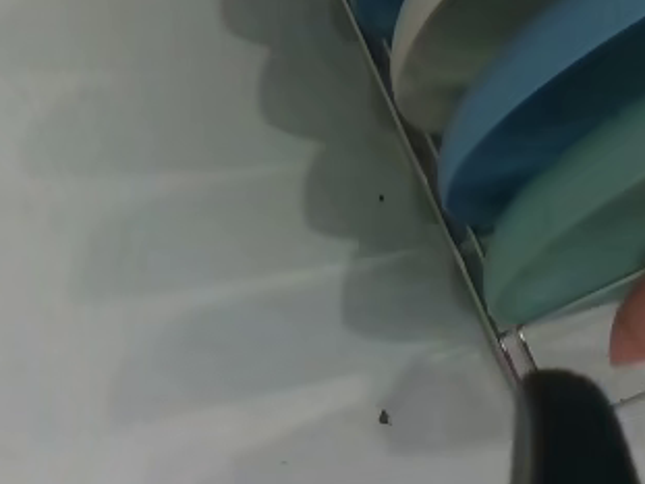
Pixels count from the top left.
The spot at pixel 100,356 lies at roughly 365 millimetres from the camera.
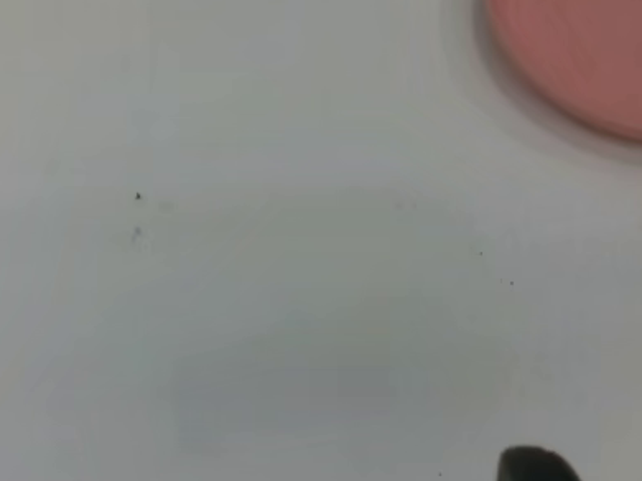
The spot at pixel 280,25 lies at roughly 554 millimetres from the camera.
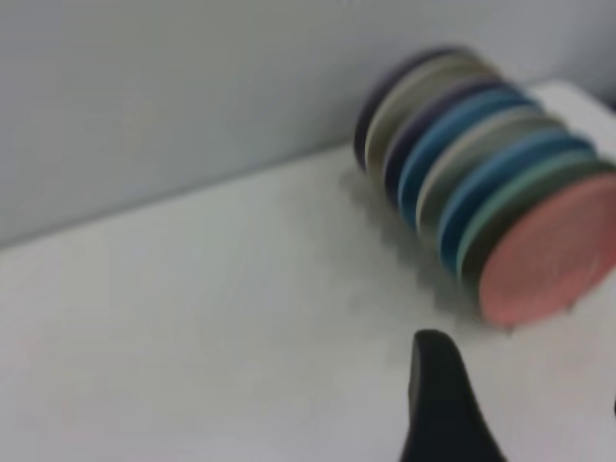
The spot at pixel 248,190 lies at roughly 765 millimetres from the camera.
